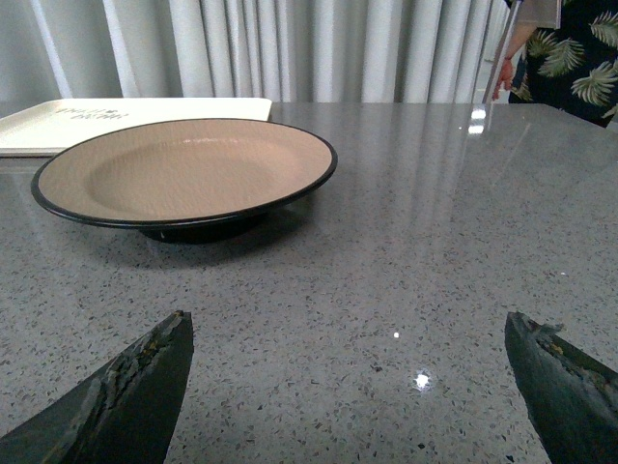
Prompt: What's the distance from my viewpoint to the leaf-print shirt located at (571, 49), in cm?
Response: approx. 69.0 cm

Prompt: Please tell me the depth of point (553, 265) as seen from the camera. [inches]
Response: approx. 10.3 in

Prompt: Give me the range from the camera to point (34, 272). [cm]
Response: approx. 25.1 cm

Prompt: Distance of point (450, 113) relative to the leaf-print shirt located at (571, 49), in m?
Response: approx. 0.266 m

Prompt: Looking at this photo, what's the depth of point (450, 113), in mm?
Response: approx. 658 mm

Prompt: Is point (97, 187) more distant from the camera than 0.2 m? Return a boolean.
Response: true

